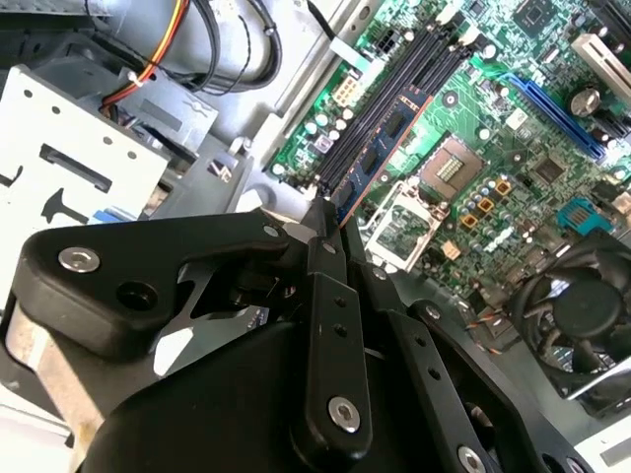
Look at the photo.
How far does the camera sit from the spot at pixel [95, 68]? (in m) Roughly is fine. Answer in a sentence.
Looking through the camera, the spot at pixel [95, 68] is about 0.24 metres away.
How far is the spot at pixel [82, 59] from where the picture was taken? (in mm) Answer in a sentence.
Along the camera's viewing axis, the spot at pixel [82, 59] is 233 millimetres out.
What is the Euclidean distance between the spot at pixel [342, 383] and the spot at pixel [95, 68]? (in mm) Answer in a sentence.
The vector from the spot at pixel [342, 383] to the spot at pixel [95, 68] has a length of 262 millimetres.
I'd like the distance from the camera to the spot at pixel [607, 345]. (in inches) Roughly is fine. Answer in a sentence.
The camera is separated from the spot at pixel [607, 345] by 9 inches.
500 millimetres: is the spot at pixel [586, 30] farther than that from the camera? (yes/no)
No.
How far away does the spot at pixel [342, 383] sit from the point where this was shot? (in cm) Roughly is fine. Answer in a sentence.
From the lens, the spot at pixel [342, 383] is about 7 centimetres away.
